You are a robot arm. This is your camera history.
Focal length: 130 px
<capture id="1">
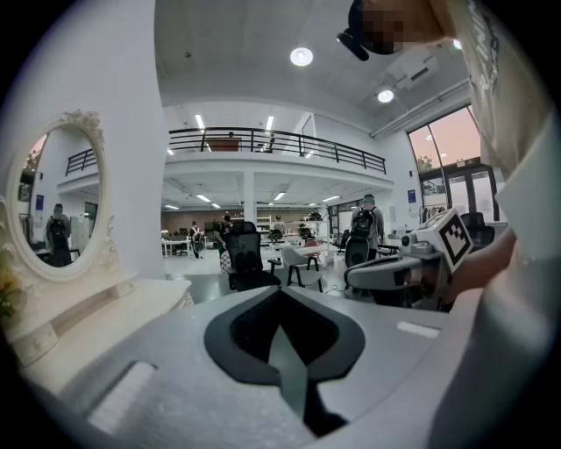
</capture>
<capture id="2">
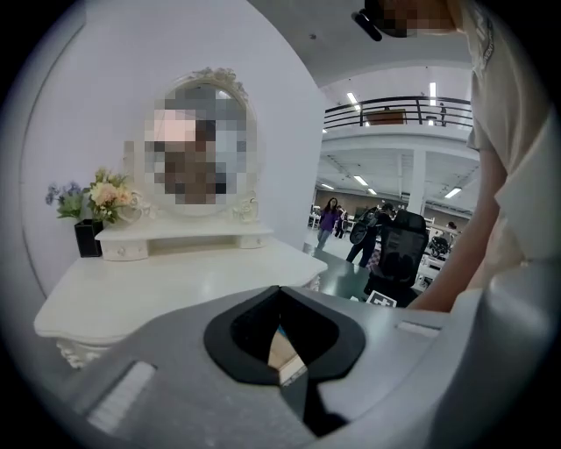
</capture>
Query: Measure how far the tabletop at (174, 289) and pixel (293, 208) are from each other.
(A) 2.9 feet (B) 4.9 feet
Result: (A) 2.9 feet
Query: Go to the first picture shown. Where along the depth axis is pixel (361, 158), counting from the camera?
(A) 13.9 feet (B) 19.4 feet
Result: (A) 13.9 feet
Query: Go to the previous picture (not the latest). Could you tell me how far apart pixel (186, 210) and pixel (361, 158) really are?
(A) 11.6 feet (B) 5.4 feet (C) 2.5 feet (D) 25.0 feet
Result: (D) 25.0 feet
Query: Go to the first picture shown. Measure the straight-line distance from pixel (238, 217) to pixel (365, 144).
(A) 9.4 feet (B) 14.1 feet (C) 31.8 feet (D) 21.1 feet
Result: (D) 21.1 feet
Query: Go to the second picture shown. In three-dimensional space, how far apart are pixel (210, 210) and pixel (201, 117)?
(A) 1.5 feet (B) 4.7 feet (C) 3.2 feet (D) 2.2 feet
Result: (A) 1.5 feet
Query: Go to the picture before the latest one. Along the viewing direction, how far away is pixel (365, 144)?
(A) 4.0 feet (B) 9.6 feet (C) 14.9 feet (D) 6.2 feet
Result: (C) 14.9 feet
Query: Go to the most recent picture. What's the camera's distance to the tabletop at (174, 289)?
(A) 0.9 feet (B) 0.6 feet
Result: (A) 0.9 feet
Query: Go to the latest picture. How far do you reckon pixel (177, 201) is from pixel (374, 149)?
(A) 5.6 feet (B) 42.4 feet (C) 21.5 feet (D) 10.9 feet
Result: (D) 10.9 feet
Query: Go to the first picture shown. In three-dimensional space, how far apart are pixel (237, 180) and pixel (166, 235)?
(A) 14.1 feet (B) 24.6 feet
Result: (A) 14.1 feet
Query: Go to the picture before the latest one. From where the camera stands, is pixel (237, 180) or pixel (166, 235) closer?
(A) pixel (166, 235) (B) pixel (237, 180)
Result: (B) pixel (237, 180)
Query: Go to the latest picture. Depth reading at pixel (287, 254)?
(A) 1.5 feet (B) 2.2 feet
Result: (B) 2.2 feet
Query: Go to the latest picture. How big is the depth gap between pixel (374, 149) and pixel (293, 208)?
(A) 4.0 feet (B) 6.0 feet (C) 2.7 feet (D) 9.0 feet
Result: (A) 4.0 feet
